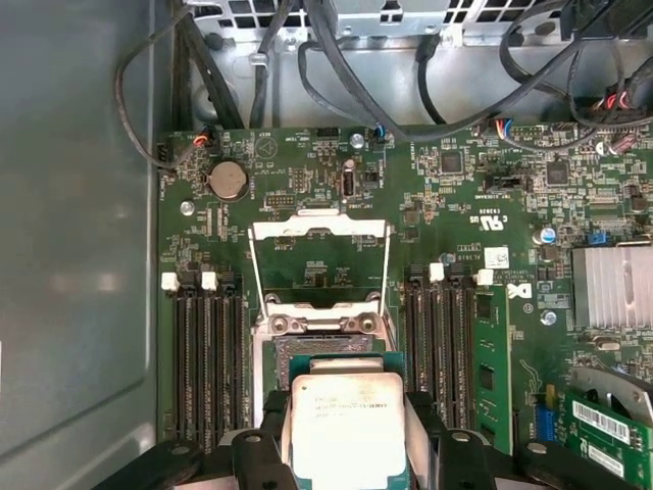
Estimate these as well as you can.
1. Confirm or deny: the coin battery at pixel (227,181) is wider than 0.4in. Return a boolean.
True
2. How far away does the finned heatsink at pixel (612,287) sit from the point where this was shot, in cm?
Close to 20.5cm.
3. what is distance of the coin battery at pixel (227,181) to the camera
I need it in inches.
Roughly 8.6in from the viewpoint.
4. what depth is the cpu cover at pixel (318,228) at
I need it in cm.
22.1cm.
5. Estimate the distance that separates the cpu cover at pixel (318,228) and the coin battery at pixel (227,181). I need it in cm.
Close to 5.5cm.
